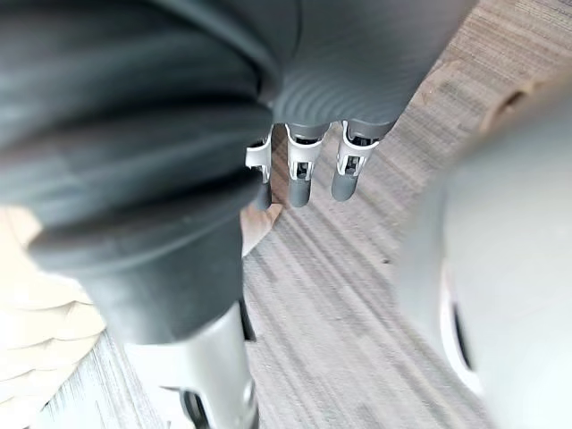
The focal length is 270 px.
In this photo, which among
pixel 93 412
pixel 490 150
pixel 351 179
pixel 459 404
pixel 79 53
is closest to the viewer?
pixel 79 53

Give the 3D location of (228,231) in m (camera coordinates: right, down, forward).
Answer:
(-0.012, 0.002, 0.065)

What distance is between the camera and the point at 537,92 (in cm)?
7.7

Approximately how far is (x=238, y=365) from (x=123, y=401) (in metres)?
1.161

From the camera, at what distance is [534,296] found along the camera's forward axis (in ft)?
0.201

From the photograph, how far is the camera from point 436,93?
0.483 meters

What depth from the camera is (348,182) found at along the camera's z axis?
0.169 m

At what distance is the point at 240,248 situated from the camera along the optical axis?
7.3 centimetres

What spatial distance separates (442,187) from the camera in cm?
6.6

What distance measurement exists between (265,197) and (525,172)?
4.59 inches

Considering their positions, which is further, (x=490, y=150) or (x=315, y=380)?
(x=315, y=380)

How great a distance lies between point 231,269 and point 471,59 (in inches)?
23.51

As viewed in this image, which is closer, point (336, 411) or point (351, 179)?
point (351, 179)

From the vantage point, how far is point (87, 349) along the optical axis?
103.9 centimetres

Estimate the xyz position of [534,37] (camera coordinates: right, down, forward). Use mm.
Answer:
(407, -299, 419)

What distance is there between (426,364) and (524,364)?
486mm

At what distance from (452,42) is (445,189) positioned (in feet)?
1.949

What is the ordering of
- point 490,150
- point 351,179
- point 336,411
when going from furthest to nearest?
1. point 336,411
2. point 351,179
3. point 490,150

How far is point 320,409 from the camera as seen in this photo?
1.814 feet

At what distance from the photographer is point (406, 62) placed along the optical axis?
7.1 centimetres

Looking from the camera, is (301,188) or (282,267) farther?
(282,267)

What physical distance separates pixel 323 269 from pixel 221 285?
522mm

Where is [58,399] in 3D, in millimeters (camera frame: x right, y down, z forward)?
(-975, 771, 1178)
